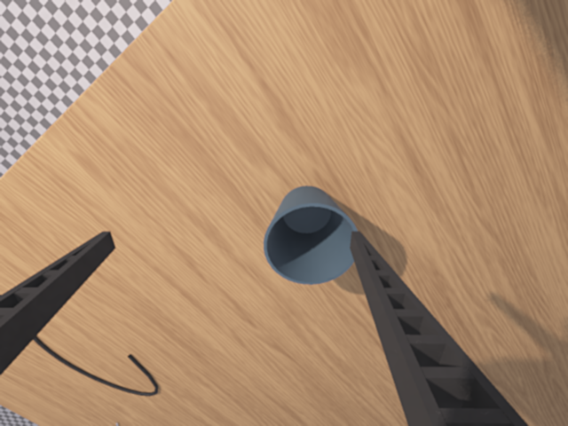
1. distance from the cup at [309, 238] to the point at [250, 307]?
roughly 5.6 in
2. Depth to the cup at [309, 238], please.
I'd say 13.0 in.
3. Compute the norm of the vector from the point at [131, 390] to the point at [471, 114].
I'd say 24.4 in.
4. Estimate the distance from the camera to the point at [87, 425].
20.9 in from the camera.
